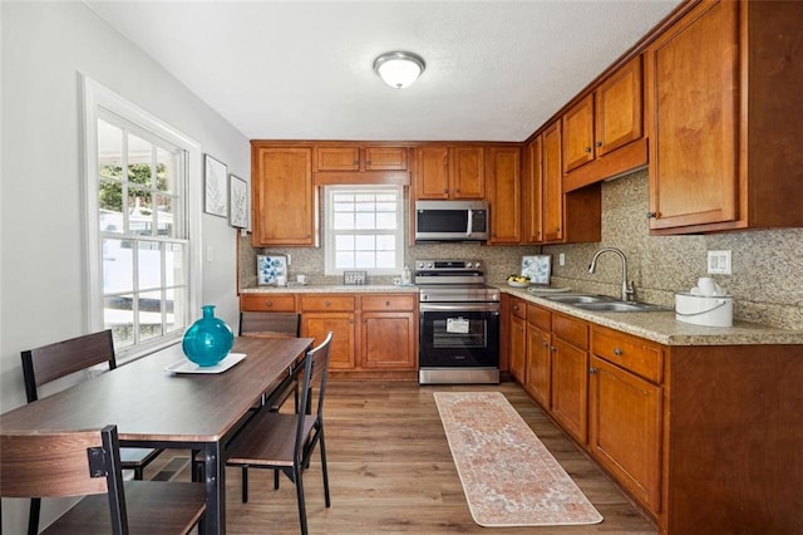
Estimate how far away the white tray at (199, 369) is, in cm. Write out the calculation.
Edges: (167, 370), (244, 359)
Physical size ≈ 34.0 cm
Size in the image = √((244 − 167)² + (370 − 359)²) = 78 px
Focal length ≈ 370 px
Distance = focal length × physical size ÷ size in the image = 370 × 34.0 ÷ 78 = 161.3 cm
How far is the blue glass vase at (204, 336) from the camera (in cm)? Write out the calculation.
Edges: (222, 319), (192, 363)
Physical size ≈ 22.3 cm
Size in the image = √((222 − 192)² + (363 − 319)²) = 53 px
Distance = focal length × physical size ÷ size in the image = 370 × 22.3 ÷ 53 = 155.7 cm
